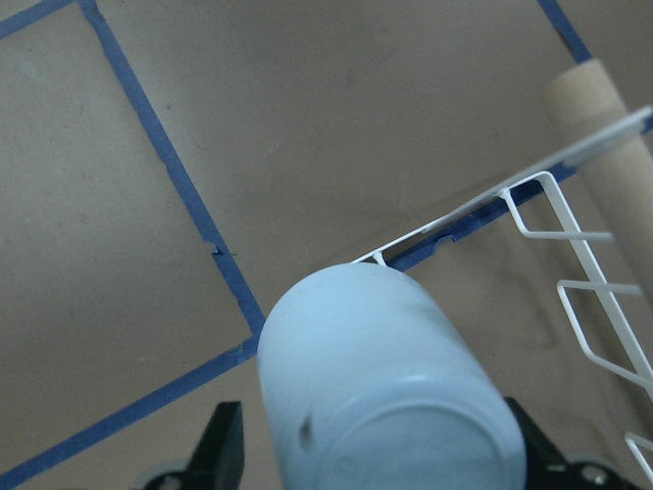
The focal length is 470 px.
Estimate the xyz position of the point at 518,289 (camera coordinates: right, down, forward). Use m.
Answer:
(0.106, 0.025, 0.266)

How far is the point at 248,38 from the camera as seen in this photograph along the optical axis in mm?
282

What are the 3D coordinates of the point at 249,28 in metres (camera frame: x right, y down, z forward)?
(-0.047, -0.129, 0.282)

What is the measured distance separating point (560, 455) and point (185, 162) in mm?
235

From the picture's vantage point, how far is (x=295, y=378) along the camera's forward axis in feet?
0.418

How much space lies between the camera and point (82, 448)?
263 mm

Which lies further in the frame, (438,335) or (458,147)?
(458,147)

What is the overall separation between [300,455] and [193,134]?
0.213m

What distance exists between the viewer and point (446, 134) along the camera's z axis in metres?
0.275

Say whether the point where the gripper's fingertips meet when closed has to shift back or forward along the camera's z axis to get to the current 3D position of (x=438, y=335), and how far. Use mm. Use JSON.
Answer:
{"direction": "back", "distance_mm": 23}

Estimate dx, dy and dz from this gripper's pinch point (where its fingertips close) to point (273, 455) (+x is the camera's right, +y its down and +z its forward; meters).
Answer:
(-0.042, 0.058, 0.101)

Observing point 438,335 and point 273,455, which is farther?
point 273,455

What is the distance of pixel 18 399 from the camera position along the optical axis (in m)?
0.266

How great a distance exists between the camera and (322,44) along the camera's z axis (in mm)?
281

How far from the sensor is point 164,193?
0.901ft

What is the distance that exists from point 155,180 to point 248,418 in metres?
0.145

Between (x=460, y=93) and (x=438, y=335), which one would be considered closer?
(x=438, y=335)

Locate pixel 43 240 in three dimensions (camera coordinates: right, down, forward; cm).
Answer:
(-16.5, -0.3, 27.4)

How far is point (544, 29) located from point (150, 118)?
23.8cm

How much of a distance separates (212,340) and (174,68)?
161 mm

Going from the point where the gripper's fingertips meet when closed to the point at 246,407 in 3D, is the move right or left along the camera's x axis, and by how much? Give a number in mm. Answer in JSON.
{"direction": "left", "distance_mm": 57}

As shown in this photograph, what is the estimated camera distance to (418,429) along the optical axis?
109mm

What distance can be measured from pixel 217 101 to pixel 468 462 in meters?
0.237

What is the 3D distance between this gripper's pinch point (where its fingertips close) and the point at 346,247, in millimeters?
123

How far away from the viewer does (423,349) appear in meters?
0.126

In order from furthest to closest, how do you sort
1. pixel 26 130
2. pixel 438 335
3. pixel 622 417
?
pixel 26 130 → pixel 622 417 → pixel 438 335

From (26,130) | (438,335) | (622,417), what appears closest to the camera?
(438,335)
